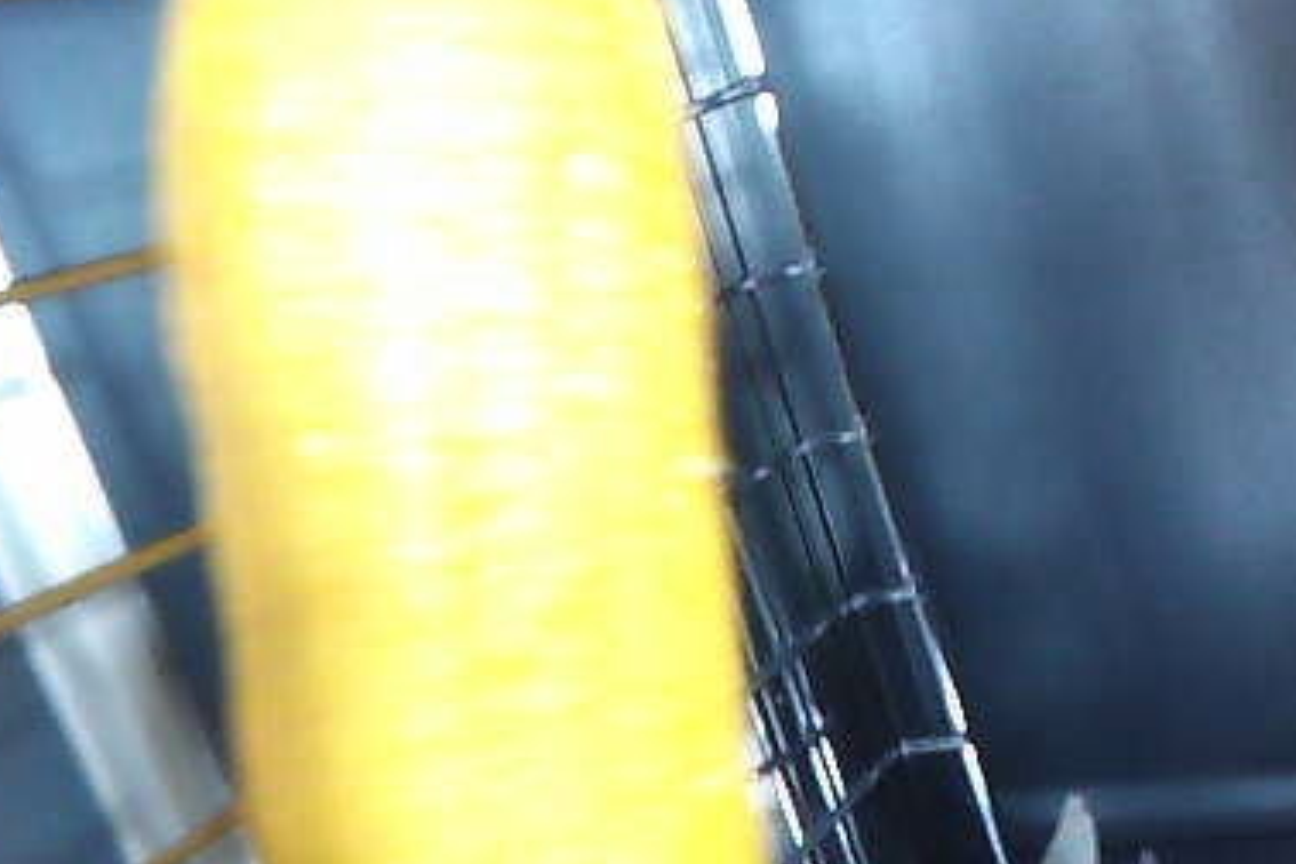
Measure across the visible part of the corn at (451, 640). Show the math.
Actual size ≈ 4.1 cm
Opposite edges: (231, 665), (739, 608)
Size in the image = √((739 − 231)² + (665 − 608)²) = 511 px
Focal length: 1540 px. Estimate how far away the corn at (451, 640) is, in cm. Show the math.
Distance from the camera = focal length × actual size ÷ size in the image = 1540 × 4.1 ÷ 511 = 12.4 cm
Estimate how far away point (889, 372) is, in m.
0.285
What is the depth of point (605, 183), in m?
0.118
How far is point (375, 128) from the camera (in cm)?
11.2
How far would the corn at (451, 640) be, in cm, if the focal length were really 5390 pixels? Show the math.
Distance from the camera = focal length × actual size ÷ size in the image = 5390 × 4.1 ÷ 511 = 43.2 cm
